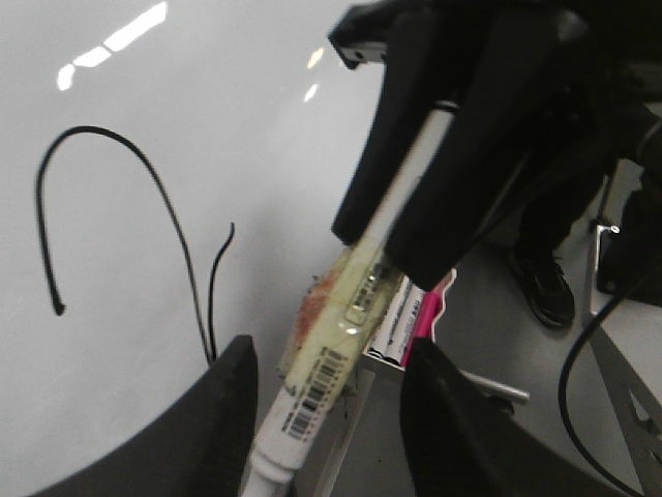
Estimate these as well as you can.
1. Depth to the pink-and-white packet at (419, 322), please. Answer in a sentence.
The z-distance from the camera to the pink-and-white packet at (419, 322) is 502 millimetres.
2. What distance is the marker at (331, 343) from the camera at? Answer in a sentence.
In this image, the depth of the marker at (331, 343) is roughly 152 millimetres.
3. Is it point (474, 400) or point (17, 199) that's farther from the camera? Answer in a sentence.
Of the two, point (474, 400) and point (17, 199), the farther is point (17, 199).
4. In this photo, does point (521, 370) lie less than 540 millimetres from the point the shot was taken from? True or false?
false
